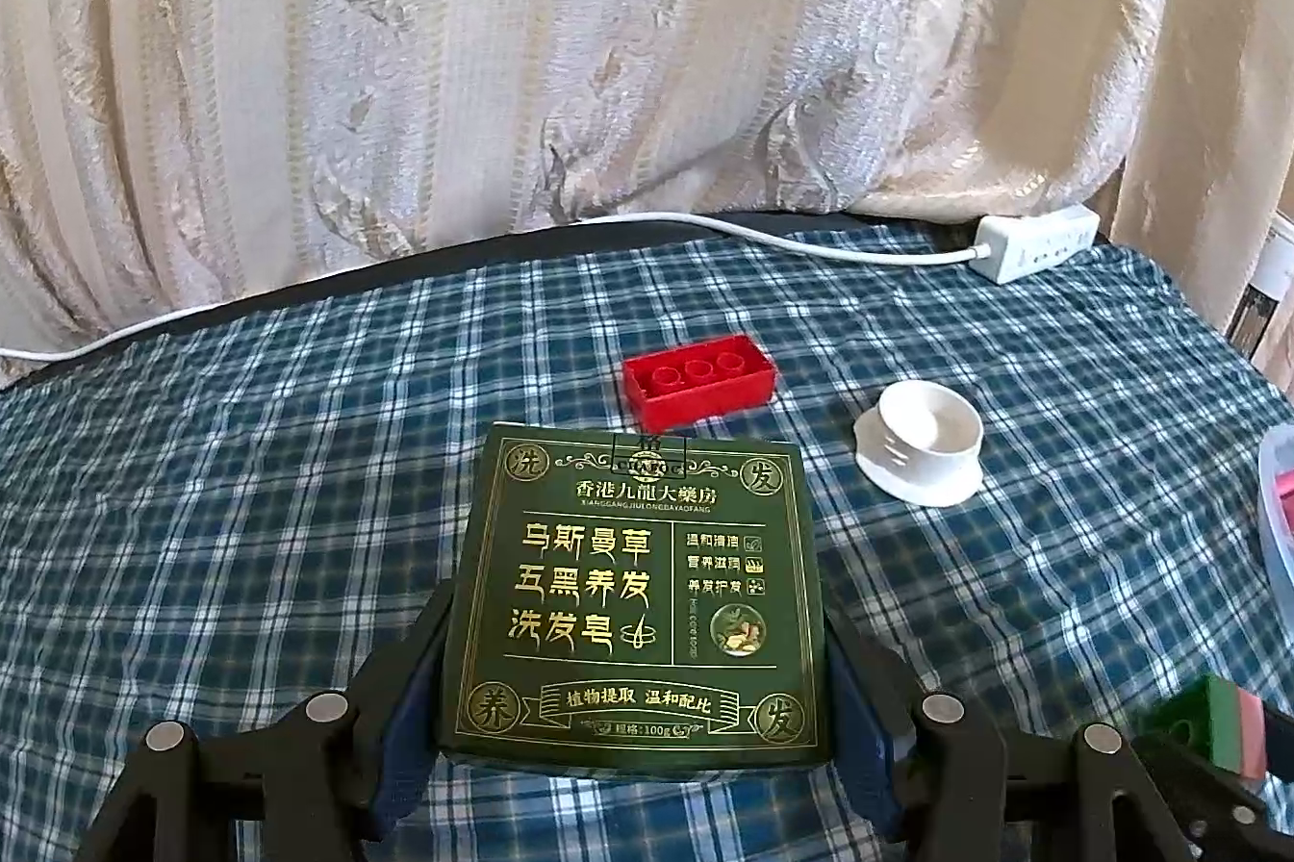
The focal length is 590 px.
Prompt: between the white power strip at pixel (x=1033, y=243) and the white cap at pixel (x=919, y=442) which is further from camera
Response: white power strip

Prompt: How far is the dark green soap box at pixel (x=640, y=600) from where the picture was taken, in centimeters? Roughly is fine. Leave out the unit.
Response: 10

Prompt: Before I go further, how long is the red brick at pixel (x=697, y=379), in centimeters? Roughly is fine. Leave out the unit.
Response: 7

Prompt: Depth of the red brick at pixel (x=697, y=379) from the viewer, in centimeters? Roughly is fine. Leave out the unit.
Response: 26

